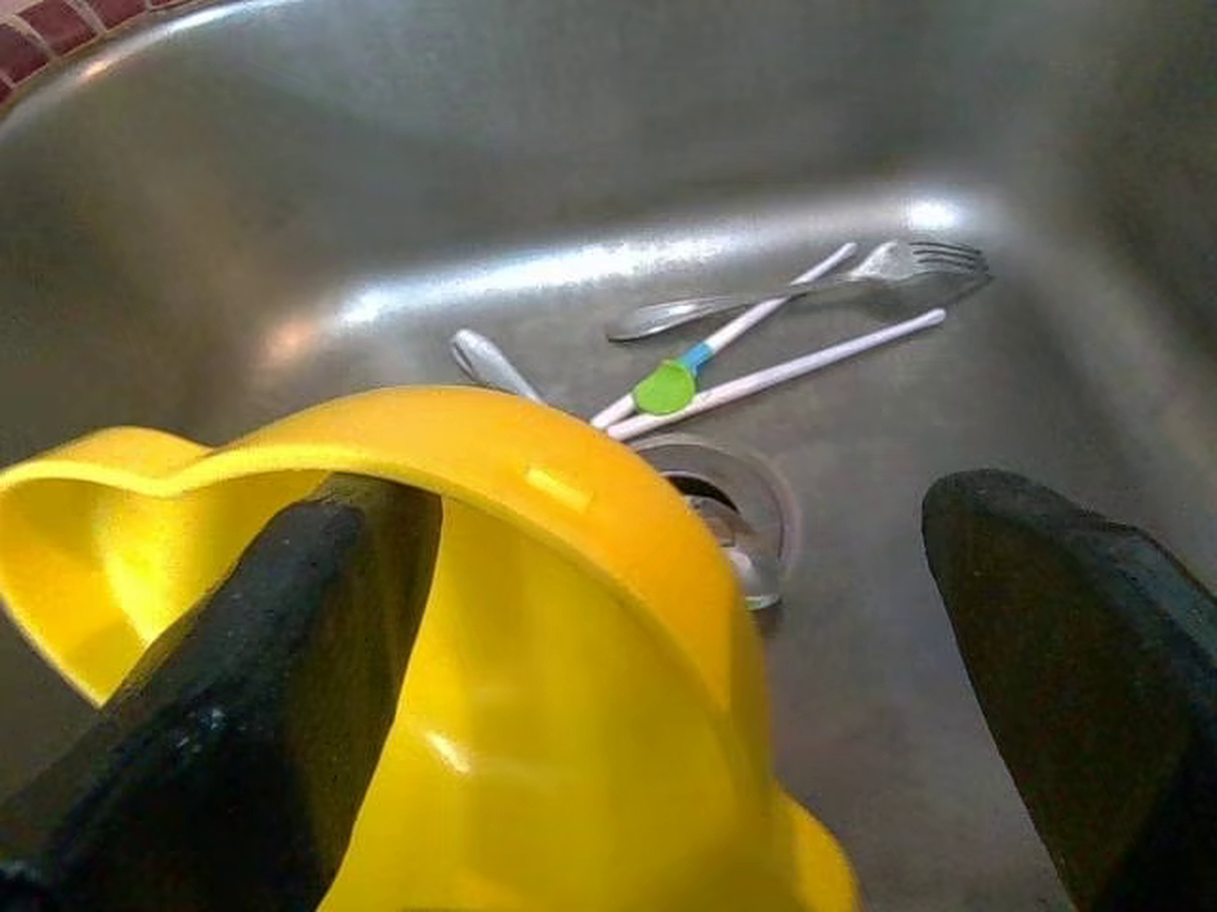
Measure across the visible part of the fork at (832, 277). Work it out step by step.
Physical span ≈ 15.9 cm
Endpoints: (629, 312), (981, 253)
Apparent span = √((981 − 629)² + (312 − 253)²) = 357 px
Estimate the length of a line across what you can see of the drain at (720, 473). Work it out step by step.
Physical span ≈ 6.5 cm
Endpoints: (672, 435), (799, 535)
Apparent span = √((799 − 672)² + (535 − 435)²) = 162 px
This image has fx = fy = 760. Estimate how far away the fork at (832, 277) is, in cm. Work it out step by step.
Distance from the camera = focal length × physical span ÷ apparent span = 760 × 15.9 ÷ 357 = 33.8 cm
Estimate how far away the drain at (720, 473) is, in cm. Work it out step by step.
Distance from the camera = focal length × physical span ÷ apparent span = 760 × 6.5 ÷ 162 = 30.5 cm
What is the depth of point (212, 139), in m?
0.282
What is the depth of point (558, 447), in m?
0.095
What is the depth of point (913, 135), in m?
0.316
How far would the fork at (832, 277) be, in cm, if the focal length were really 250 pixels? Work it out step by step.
Distance from the camera = focal length × physical span ÷ apparent span = 250 × 15.9 ÷ 357 = 11.1 cm
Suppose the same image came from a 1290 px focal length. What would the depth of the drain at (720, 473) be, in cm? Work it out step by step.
Distance from the camera = focal length × physical span ÷ apparent span = 1290 × 6.5 ÷ 162 = 51.8 cm
